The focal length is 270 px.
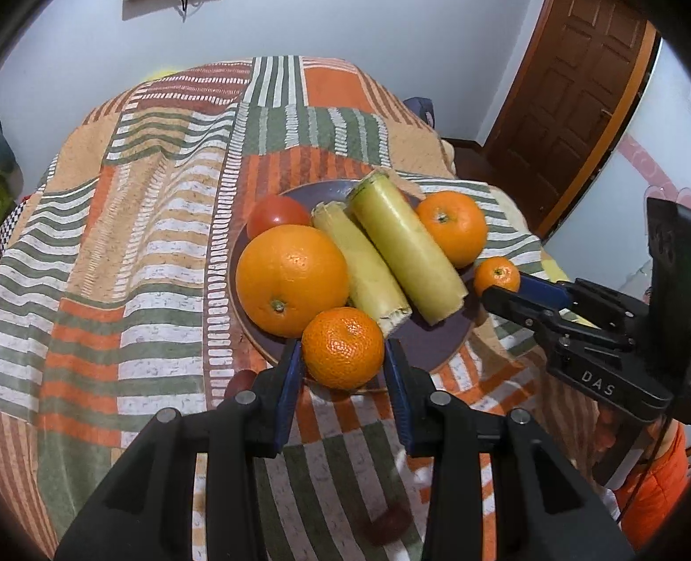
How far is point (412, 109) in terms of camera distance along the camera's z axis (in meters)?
1.170

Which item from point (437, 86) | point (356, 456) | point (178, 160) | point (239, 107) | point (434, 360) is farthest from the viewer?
point (437, 86)

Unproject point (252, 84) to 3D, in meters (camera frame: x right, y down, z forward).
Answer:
(-0.154, -0.324, 0.344)

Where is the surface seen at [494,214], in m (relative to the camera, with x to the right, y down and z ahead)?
(0.188, -0.083, 0.300)

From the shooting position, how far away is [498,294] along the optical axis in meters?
0.153

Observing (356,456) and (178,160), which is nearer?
(356,456)

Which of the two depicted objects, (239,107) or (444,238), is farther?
(239,107)

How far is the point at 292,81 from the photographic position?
38.2 cm

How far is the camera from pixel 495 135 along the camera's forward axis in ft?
5.373

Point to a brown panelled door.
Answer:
(578, 94)

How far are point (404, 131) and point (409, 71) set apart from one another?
3.992 feet

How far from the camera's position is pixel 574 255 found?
3.012 feet

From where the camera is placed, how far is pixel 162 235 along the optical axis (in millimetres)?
187

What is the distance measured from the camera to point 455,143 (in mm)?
1784

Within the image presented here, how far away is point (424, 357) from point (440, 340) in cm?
1.8

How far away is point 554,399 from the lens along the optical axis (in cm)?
16.2

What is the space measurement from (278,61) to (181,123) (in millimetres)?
288

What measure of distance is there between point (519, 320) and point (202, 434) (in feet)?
0.536
